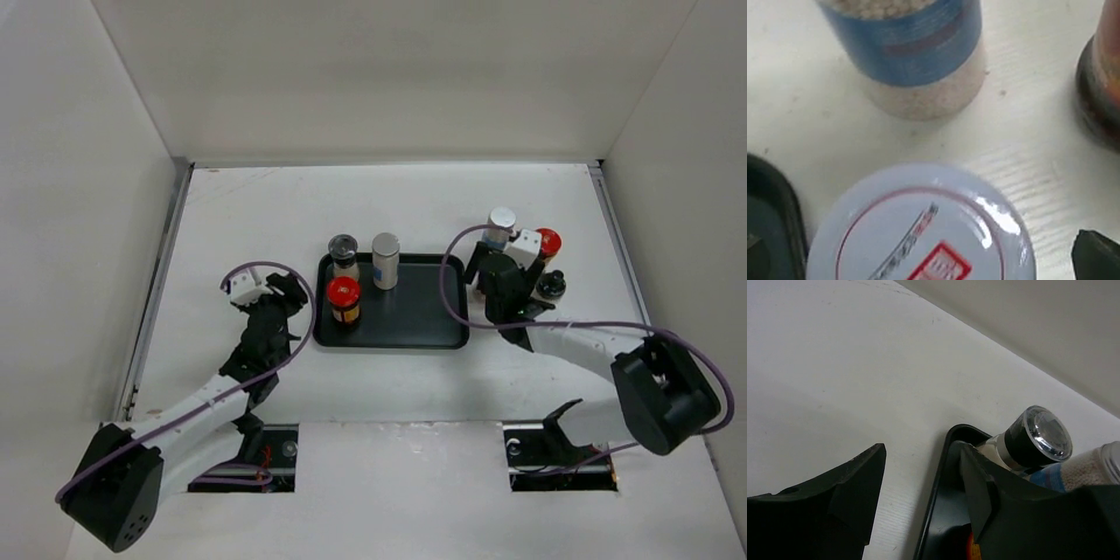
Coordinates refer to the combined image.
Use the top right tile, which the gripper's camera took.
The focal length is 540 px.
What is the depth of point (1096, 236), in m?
0.135
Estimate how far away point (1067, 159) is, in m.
0.241
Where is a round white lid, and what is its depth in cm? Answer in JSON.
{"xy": [922, 275], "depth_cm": 14.0}
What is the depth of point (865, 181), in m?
0.151
